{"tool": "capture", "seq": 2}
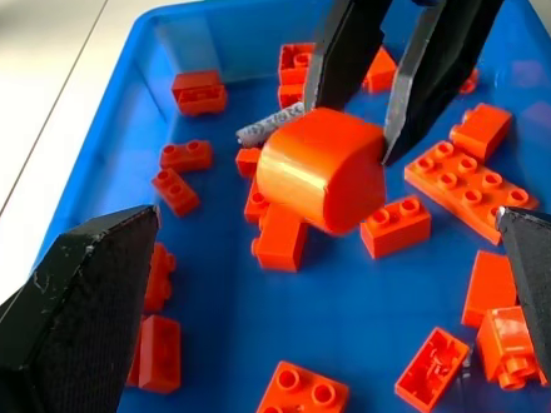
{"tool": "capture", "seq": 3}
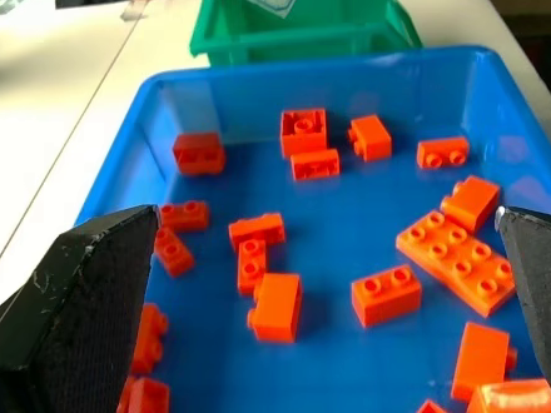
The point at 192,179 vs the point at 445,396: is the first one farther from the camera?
Yep
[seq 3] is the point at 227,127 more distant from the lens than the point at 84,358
Yep
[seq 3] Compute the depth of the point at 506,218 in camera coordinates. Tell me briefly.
Depth: 98 mm.
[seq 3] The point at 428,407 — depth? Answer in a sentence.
I'd estimate 200 mm.
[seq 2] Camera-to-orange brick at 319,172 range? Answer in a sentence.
It's 146 mm away.
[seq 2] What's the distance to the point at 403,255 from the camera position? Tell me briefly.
Around 235 mm.
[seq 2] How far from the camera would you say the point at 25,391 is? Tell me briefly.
About 58 mm from the camera.
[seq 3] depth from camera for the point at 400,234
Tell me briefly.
268 mm from the camera.
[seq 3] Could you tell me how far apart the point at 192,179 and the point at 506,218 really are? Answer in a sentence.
My estimate is 261 mm.
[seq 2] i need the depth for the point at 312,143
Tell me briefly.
Depth: 153 mm.
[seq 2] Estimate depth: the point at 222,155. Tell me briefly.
Somewhere near 300 mm.
